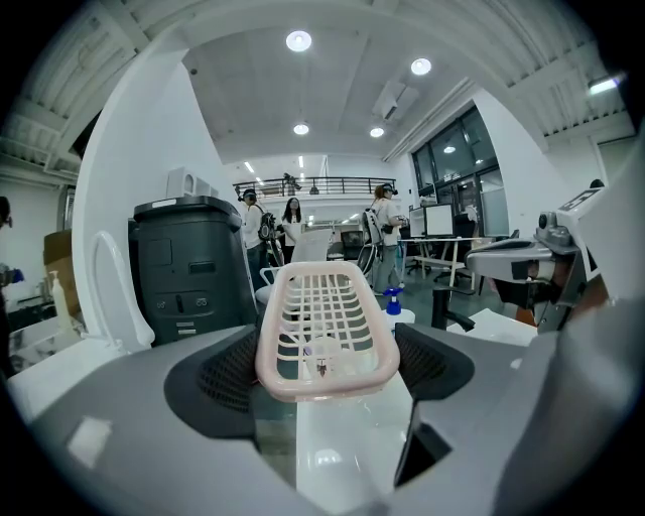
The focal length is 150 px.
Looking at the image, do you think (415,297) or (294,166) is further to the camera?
(294,166)

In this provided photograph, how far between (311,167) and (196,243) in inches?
257.92

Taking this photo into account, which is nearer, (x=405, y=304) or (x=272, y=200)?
(x=405, y=304)

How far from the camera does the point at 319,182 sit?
19.471 ft

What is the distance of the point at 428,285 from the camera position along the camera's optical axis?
7.284ft

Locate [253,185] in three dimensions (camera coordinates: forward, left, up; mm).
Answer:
(5589, 2930, 2883)

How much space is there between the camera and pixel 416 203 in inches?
205.52

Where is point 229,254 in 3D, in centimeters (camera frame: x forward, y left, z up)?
(67.4, 46.8, 0.8)

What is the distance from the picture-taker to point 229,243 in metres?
0.68

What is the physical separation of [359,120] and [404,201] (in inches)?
142.82

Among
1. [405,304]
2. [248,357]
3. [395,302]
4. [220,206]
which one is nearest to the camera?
[248,357]

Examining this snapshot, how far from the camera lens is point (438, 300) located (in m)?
0.30

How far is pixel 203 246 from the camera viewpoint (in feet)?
1.89

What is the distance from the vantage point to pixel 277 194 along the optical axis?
18.925ft

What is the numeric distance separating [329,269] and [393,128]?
22.848 ft

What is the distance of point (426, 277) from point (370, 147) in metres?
5.88

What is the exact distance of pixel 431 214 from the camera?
178.7 centimetres

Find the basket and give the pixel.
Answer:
(325,323)
